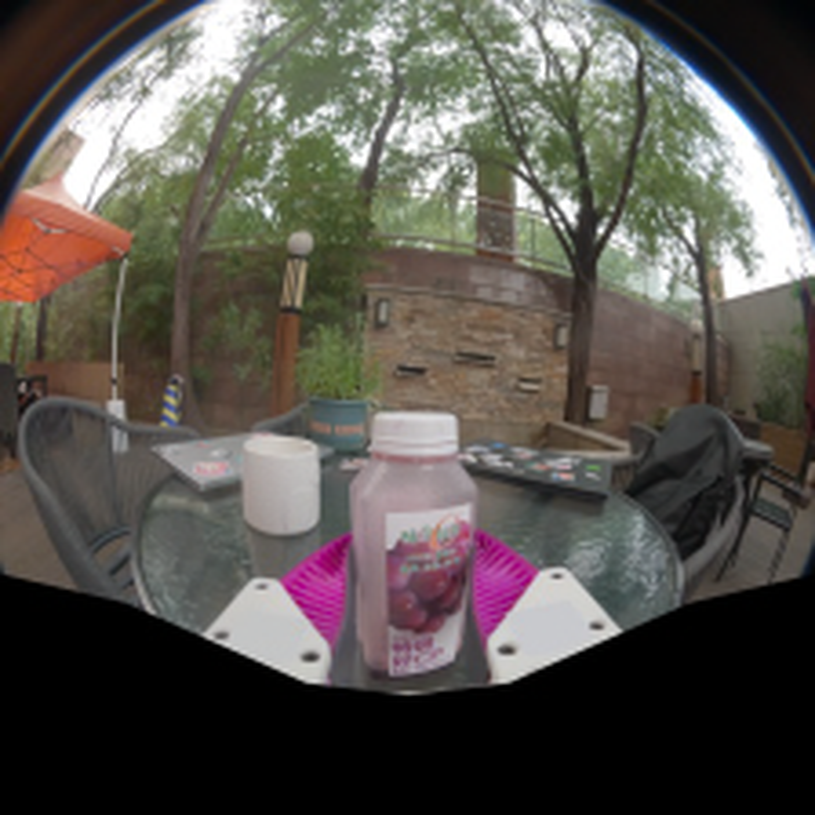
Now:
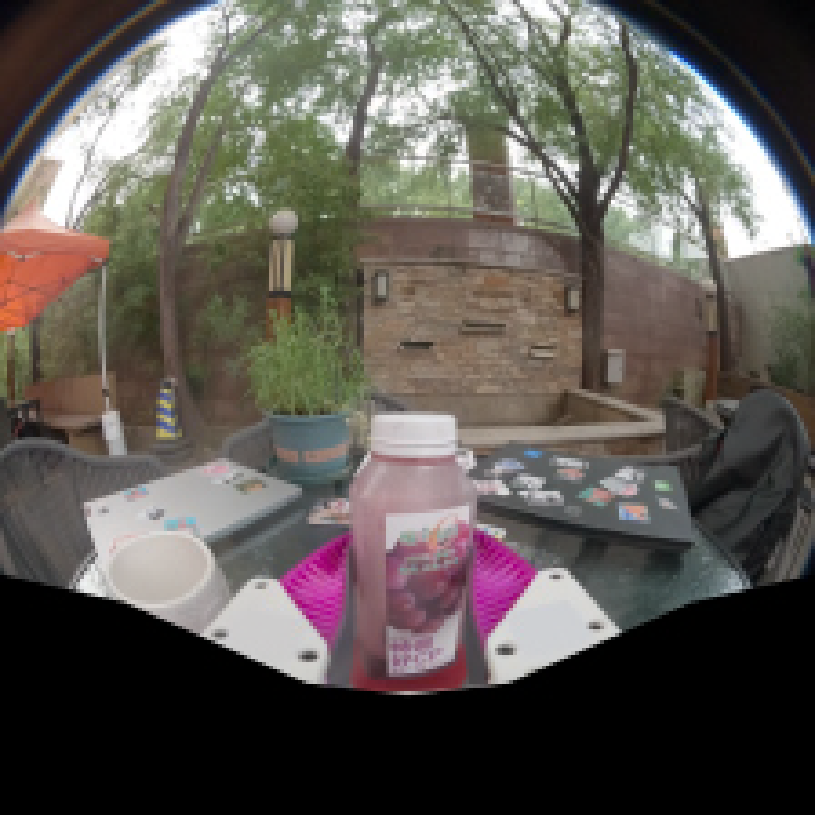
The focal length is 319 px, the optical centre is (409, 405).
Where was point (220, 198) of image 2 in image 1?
[237, 208]
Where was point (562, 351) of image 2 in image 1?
[547, 385]
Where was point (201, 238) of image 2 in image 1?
[218, 246]
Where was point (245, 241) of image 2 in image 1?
[261, 256]
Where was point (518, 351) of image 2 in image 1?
[506, 382]
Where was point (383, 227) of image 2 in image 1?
[390, 256]
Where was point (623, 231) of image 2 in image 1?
[623, 270]
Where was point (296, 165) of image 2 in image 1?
[315, 189]
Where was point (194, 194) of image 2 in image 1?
[215, 201]
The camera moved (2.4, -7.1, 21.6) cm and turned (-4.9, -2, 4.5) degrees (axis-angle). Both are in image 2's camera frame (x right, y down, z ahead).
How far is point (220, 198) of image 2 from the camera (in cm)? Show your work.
Match in image 1: (237, 208)
Lens distortion: too large to triangulate
Depth by eye ~ 236.9 cm
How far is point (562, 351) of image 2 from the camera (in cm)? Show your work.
Match in image 1: (547, 385)
Lens distortion: too large to triangulate
Depth by eye ~ 352.7 cm
